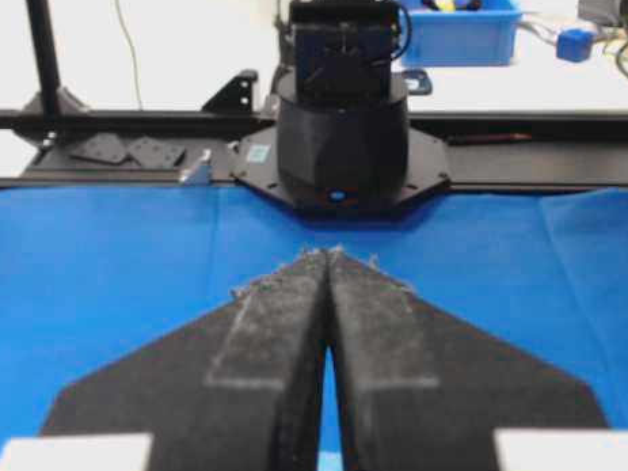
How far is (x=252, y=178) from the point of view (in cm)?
80.7

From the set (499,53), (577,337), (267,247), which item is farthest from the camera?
(499,53)

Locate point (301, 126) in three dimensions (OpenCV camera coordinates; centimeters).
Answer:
(-1.0, -9.2, 74.9)

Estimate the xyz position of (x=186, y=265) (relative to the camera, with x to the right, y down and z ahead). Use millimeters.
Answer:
(-107, 25, 744)

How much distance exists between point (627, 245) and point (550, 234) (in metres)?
0.068

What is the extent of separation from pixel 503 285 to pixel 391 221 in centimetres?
13.1

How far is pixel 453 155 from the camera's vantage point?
35.35 inches

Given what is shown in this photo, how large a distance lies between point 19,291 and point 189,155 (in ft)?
0.841

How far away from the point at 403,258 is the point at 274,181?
0.141 m

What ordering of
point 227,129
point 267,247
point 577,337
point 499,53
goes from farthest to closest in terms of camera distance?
point 499,53 > point 227,129 > point 267,247 > point 577,337

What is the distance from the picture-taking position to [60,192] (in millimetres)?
855

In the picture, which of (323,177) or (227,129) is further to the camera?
(227,129)

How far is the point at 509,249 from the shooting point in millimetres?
765

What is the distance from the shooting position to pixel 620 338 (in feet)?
2.146

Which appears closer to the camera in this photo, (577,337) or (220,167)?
(577,337)

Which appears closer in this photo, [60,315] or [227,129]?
[60,315]

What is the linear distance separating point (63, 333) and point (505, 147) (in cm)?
49.2

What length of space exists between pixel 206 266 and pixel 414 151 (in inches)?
9.50

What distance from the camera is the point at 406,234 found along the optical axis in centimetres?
78.6

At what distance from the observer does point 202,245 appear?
774 millimetres

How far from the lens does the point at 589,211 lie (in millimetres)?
824

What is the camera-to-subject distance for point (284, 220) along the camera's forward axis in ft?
2.650

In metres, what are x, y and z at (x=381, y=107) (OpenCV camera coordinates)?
(0.056, -0.106, 0.733)
